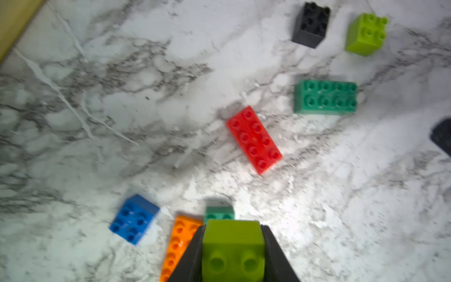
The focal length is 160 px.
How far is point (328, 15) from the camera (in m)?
0.162
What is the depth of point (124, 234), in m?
0.147
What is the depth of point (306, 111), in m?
0.171
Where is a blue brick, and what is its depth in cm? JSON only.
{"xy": [138, 210], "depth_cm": 14.9}
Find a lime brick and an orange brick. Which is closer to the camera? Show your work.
Lime brick: pixel (234, 241), depth: about 7.1 cm
Orange brick: pixel (187, 225), depth: about 16.1 cm
Comparison: 7.1 < 16.1
Closer to the camera: lime brick
